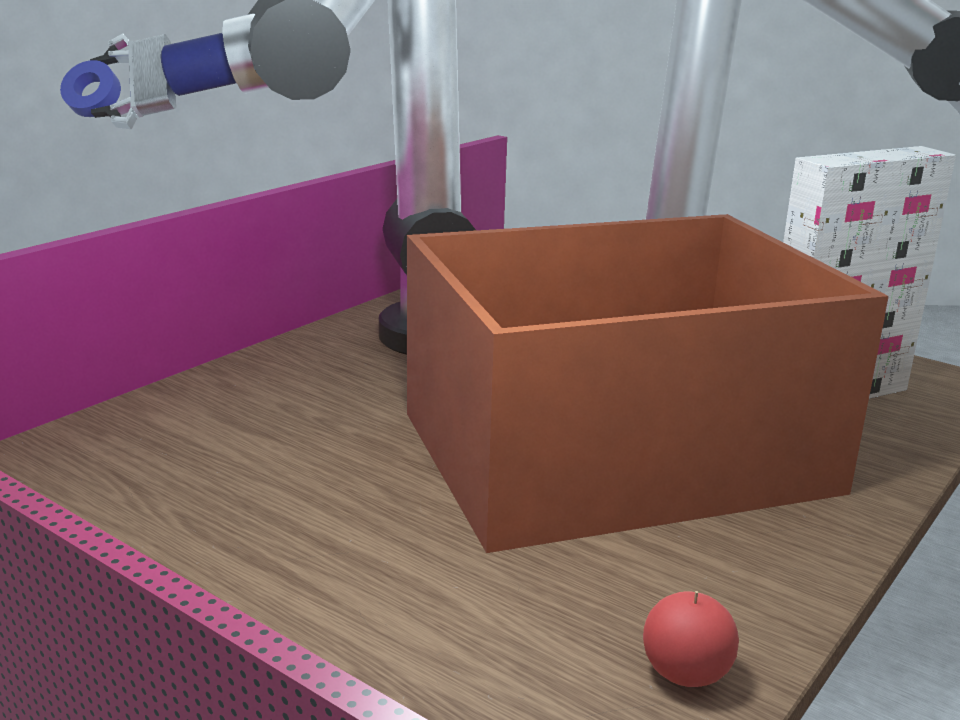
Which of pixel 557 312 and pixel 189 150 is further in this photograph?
pixel 189 150

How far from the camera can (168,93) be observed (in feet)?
3.852

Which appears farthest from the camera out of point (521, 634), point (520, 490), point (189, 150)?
point (189, 150)

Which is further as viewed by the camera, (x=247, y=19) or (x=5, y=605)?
(x=247, y=19)

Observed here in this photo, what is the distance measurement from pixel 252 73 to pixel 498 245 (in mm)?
336

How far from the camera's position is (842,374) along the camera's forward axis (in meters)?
1.014

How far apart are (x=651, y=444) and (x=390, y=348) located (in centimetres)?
52.0

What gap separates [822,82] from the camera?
3.564 metres

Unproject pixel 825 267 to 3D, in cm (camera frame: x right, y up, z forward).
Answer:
(35.7, 9.6, 107.1)

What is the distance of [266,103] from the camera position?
11.589 ft

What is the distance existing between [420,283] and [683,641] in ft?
1.606

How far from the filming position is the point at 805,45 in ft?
11.525

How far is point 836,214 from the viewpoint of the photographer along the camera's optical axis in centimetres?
115.7

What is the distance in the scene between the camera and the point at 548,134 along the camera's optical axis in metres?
3.605

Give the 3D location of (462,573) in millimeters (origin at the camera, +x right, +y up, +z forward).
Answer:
(-16, -192, 933)

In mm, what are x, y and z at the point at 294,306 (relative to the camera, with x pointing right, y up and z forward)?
(-260, 75, 1452)

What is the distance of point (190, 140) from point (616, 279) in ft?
8.855

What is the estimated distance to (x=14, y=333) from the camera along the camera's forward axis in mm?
1120

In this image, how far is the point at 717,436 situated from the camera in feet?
3.265

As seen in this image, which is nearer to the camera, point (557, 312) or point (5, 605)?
point (5, 605)

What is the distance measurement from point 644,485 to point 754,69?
9.477 ft

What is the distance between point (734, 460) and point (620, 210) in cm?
279.3

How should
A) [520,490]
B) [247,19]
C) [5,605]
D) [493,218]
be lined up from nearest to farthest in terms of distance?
[5,605] < [520,490] < [247,19] < [493,218]
